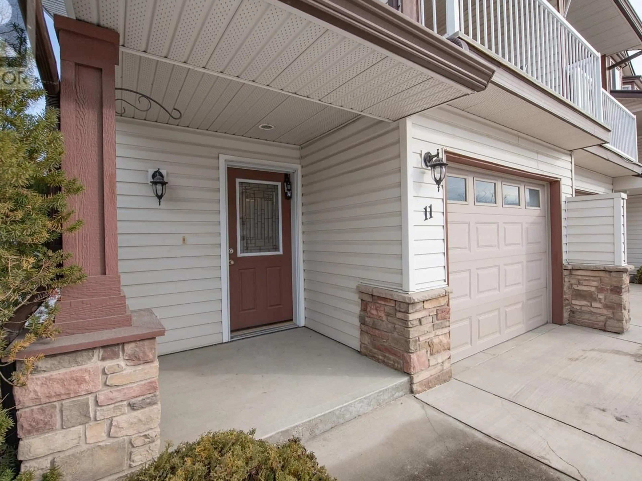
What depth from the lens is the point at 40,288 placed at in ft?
5.27

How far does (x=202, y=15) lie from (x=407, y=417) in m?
2.91

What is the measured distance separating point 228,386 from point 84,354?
4.46 feet

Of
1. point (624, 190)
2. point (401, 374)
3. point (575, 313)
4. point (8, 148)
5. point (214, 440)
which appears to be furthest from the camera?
point (624, 190)

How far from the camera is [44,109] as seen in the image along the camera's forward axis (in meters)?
1.56

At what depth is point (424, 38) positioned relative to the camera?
77.0 inches

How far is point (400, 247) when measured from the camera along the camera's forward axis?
2.92m

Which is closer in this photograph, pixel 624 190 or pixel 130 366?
pixel 130 366

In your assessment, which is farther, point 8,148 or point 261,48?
point 261,48

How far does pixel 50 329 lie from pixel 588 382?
4090 mm

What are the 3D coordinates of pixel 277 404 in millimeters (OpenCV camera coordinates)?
(-315, 1205, 2399)

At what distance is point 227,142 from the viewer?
375cm

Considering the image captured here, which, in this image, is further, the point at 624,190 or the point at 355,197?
the point at 624,190

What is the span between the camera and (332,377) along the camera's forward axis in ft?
9.21

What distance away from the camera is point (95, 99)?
5.53 ft

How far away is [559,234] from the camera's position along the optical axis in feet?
15.5

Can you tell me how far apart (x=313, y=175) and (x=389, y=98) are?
1683 mm

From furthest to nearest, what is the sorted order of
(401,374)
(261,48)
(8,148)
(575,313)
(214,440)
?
(575,313), (401,374), (261,48), (214,440), (8,148)

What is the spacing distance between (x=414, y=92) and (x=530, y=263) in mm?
3453

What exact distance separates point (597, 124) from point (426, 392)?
13.4ft

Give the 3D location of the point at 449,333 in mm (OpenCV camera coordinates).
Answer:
(1257, 914, 3138)

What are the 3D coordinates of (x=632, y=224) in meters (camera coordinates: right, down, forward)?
(8.86, -0.44, 8.96)

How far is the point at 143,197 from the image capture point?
334 cm
